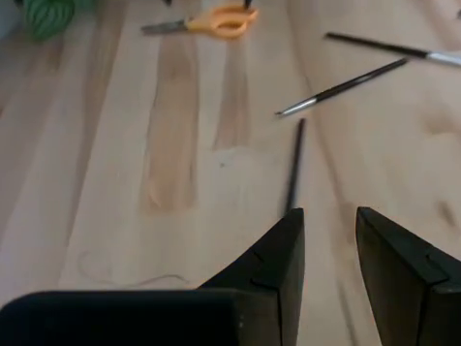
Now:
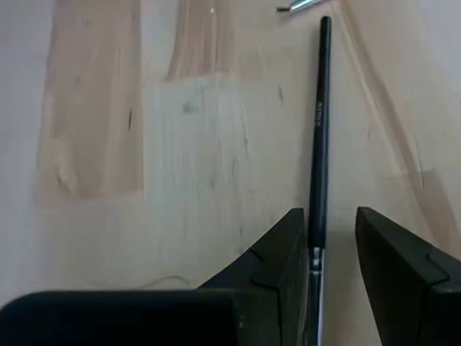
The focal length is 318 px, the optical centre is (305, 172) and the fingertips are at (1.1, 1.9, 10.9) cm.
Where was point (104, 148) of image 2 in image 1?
[176, 185]
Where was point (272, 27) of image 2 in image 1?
[272, 123]
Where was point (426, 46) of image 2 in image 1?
[359, 135]
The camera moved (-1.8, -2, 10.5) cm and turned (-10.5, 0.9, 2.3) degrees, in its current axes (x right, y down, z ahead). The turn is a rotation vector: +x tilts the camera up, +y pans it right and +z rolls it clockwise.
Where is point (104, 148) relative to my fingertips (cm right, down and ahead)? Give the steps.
Match in image 1: (176, 185)
Lens distortion: small
Corrected for the turn = (176, 185) rotated by (10.5, -0.9, -2.3) degrees = (169, 132)
Disparity in x = 169 - 104 = 65 px
Pixels from centre = 169 - 305 = -136 px
Depth = (focal length × move right - pixels from centre × move ahead) / disparity = (318 × (-1.8) - (-136) × 10.5) / 65 = (-572.4 - (-1428)) / 65 = 855.6 / 65 = 13.2 cm
Right of the camera ≈ -8.5 cm
Down from the camera ≈ -1.0 cm
Offset = (right, down, depth) - fingertips = (-8.5, -1.0, 13.2) - (1.1, 1.9, 10.9) = (-9.6, -2.9, 2.3) cm
Would the fingertips close on that exact spot? no
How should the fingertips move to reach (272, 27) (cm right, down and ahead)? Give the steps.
Match in image 1: (272, 123)
Lens distortion: small
Corrected for the turn = (272, 123) rotated by (10.5, -0.9, -2.3) degrees = (262, 62)
Disparity in y = 62 - 27 = 35 px
Pixels from centre = 62 - 172 = -110 px
Depth = (focal length × move down - pixels from centre × move ahead) / disparity = (318 × (-2) - (-110) × 10.5) / 35 = (-636 - (-1155)) / 35 = 519 / 35 = 14.8 cm
Right of the camera = (x - centre x) × depth / focal length = (272 - 305) × 14.8 / 318 = -1.5 cm
Down from the camera = (y - centre y) × depth / focal length = (27 - 172) × 14.8 / 318 = -6.7 cm
Offset = (right, down, depth) - fingertips = (-1.5, -6.7, 14.8) - (1.1, 1.9, 10.9) = (-2.6, -8.6, 3.9) cm
Would the fingertips close on that exact spot? no
